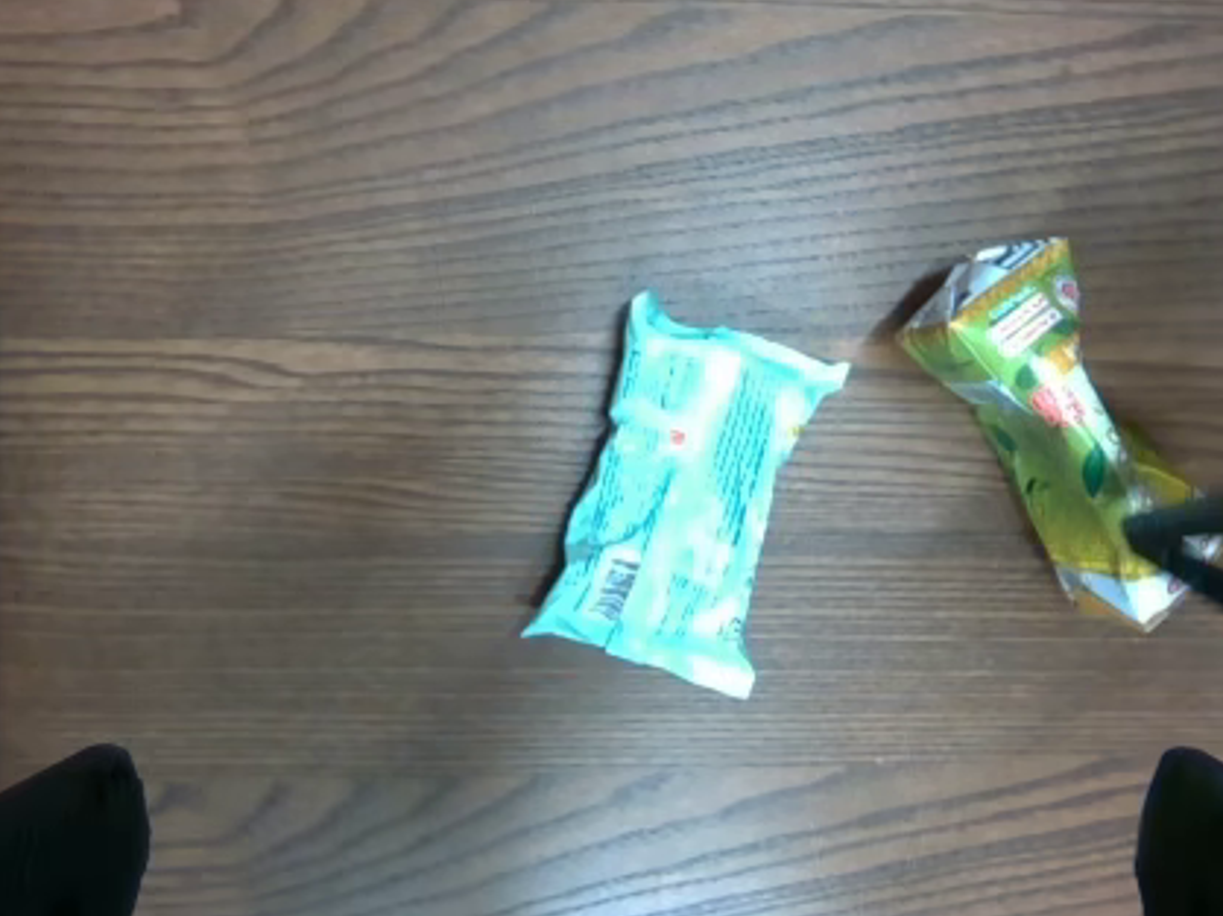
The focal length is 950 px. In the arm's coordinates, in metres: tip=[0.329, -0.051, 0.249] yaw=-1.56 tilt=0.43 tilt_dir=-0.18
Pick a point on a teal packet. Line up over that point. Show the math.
Teal packet: at (718, 399)
Going straight down, the gripper lands at: (562, 538)
Offset right in the picture ~ 0.052 m
Offset up in the picture ~ 0.049 m
Picture right, in the arm's axes = (cos(yaw), sin(yaw)) = (cos(-1.56), sin(-1.56)) = (0.011, -1.000)
Picture up, in the arm's axes = (-sin(yaw), cos(yaw)) = (1.000, 0.011)
Move = offset right * picture right + offset up * picture up = 0.052 * (0.011, -1.000) + 0.049 * (1.000, 0.011) = (0.050, -0.051) m
Target = tip + move = (0.329, -0.051) + (0.050, -0.051) = (0.379, -0.102) m
Length of the move = sqrt(0.050**2 + (-0.051)**2) = 0.071 m
Already lined up (within 0.02 m)? 0.071 >= 0.02, so no
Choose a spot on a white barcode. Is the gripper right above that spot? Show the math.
White barcode: at (618, 569)
Going straight down, the gripper lands at: (562, 538)
Offset right in the picture ~ 0.019 m
Offset up in the picture ~ -0.009 m
Picture right, in the arm's axes = (cos(yaw), sin(yaw)) = (cos(-1.56), sin(-1.56)) = (0.011, -1.000)
Picture up, in the arm's axes = (-sin(yaw), cos(yaw)) = (1.000, 0.011)
Move = offset right * picture right + offset up * picture up = 0.019 * (0.011, -1.000) + (-0.009) * (1.000, 0.011) = (-0.009, -0.019) m
Target = tip + move = (0.329, -0.051) + (-0.009, -0.019) = (0.320, -0.070) m
Length of the move = sqrt((-0.009)**2 + (-0.019)**2) = 0.021 m
Lined up (within 0.02 m)? 0.021 >= 0.02, so no
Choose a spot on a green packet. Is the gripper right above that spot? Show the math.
Green packet: at (990, 335)
Going straight down, the gripper lands at: (562, 538)
Offset right in the picture ~ 0.131 m
Offset up in the picture ~ 0.069 m
Picture right, in the arm's axes = (cos(yaw), sin(yaw)) = (cos(-1.56), sin(-1.56)) = (0.011, -1.000)
Picture up, in the arm's axes = (-sin(yaw), cos(yaw)) = (1.000, 0.011)
Move = offset right * picture right + offset up * picture up = 0.131 * (0.011, -1.000) + 0.069 * (1.000, 0.011) = (0.070, -0.130) m
Target = tip + move = (0.329, -0.051) + (0.070, -0.130) = (0.399, -0.181) m
Length of the move = sqrt(0.070**2 + (-0.130)**2) = 0.148 m
Lined up (within 0.02 m)? 0.148 >= 0.02, so no
